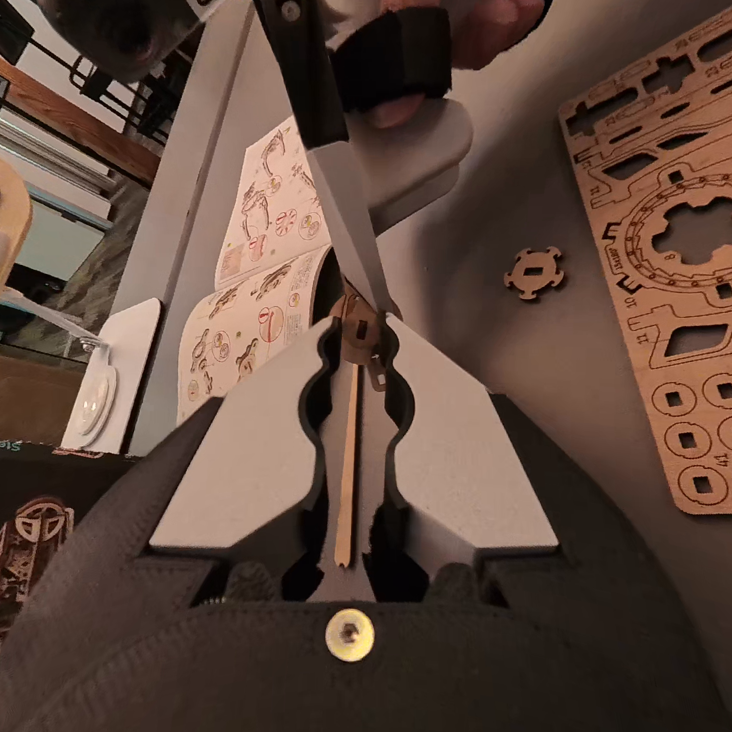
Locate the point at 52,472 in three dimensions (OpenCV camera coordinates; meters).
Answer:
(-0.205, 0.069, 0.265)

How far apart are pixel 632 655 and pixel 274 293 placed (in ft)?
0.749

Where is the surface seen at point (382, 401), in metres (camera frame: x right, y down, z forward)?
(0.008, 0.016, 0.192)

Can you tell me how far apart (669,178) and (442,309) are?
0.093m

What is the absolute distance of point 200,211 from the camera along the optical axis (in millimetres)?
411

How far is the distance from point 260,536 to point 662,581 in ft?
0.201

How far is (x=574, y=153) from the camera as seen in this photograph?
0.534 feet

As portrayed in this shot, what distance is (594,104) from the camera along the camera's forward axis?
0.535ft

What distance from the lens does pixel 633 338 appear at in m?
0.132

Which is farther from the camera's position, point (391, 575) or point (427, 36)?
point (391, 575)

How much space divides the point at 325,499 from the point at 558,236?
0.139 meters

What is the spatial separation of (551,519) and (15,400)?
9.186 feet

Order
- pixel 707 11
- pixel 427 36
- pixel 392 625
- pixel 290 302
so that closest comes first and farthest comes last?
pixel 392 625
pixel 427 36
pixel 707 11
pixel 290 302

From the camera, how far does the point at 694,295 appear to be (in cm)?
12.5

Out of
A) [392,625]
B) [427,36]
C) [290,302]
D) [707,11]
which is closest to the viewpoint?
[392,625]

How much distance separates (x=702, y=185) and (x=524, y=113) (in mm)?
89

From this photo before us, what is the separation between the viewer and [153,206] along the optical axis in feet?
1.735

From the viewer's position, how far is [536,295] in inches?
6.25

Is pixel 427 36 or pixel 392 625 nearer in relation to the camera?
pixel 392 625

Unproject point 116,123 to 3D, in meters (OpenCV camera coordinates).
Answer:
(-2.383, -2.323, 3.774)

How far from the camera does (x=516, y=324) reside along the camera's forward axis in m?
0.161

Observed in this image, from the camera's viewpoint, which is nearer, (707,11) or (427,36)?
(427,36)

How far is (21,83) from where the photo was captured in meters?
2.132
